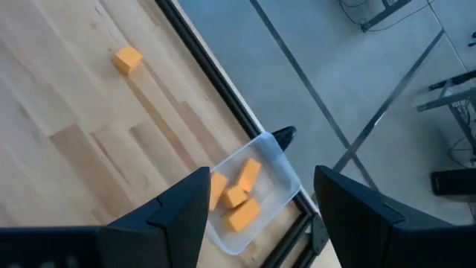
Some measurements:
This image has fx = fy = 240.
Operator: Would choosing the orange cube at 128,58 be an error if the request was for whichever of the orange cube at 128,58 and the orange block at 251,167 is further right in the image?
Robot: yes
Operator: Told to pick the object farther left in the photo, which should the robot choose: the orange block at 251,167 or the orange cube at 128,58?
Robot: the orange cube
